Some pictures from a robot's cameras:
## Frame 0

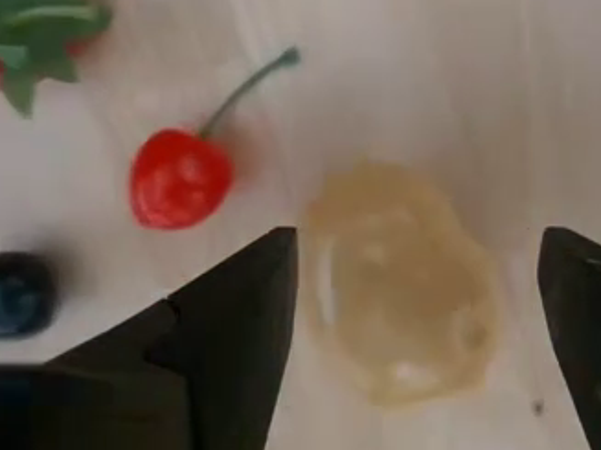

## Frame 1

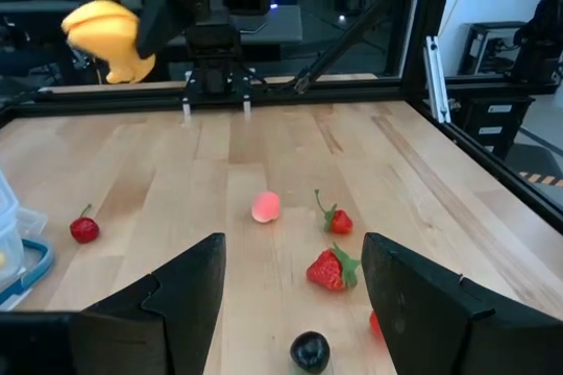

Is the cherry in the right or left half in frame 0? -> left
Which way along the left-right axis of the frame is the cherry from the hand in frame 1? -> left
